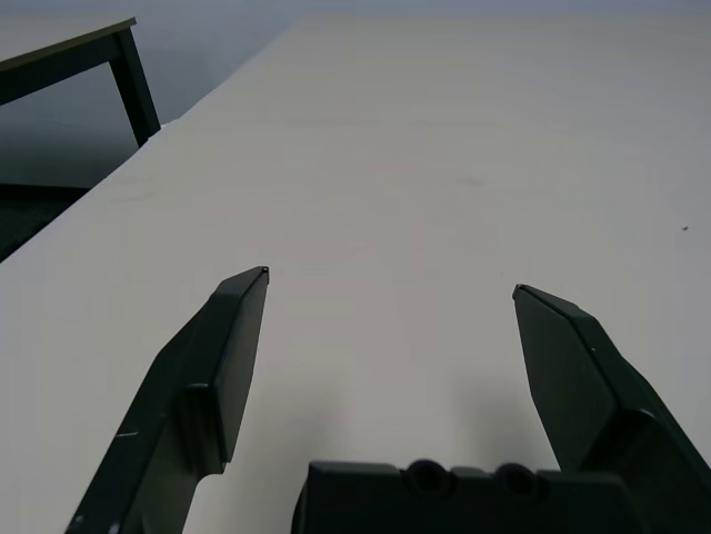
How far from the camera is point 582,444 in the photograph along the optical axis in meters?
0.089

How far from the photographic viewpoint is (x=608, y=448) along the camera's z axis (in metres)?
0.084

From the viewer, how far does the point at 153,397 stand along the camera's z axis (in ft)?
0.246

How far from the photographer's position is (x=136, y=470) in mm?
63

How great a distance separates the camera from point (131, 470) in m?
0.063

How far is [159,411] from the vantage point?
0.072 metres

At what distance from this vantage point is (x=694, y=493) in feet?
0.233
